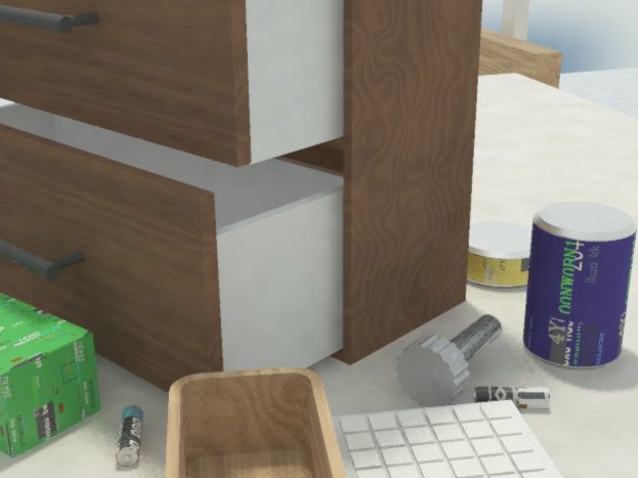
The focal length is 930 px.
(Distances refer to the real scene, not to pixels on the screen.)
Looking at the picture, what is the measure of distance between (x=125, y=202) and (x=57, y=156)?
7.9 cm

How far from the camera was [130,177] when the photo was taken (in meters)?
0.603

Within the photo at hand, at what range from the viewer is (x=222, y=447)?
1.919 feet

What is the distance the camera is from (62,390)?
610mm

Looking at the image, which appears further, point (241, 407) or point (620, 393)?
point (620, 393)

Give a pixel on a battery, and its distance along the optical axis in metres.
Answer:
[129, 436], 0.587 metres

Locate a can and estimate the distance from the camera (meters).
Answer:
(579, 284), 0.660 meters

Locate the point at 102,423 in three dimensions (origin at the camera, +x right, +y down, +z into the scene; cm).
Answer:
(-14.6, 12.5, 62.8)

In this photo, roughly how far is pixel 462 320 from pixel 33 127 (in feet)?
1.553

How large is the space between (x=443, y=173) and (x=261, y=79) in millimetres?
208

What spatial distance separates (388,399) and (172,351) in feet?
0.508

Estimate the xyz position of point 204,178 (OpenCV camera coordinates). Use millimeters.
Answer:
(-99, -52, 802)

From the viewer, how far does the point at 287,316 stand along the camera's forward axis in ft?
2.132

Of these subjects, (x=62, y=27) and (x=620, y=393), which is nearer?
(x=62, y=27)

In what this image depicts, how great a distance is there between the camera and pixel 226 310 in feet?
1.979

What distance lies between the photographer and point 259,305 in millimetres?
626

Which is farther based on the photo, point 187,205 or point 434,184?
point 434,184

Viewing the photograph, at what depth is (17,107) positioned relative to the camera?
913 mm

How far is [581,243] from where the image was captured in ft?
2.128
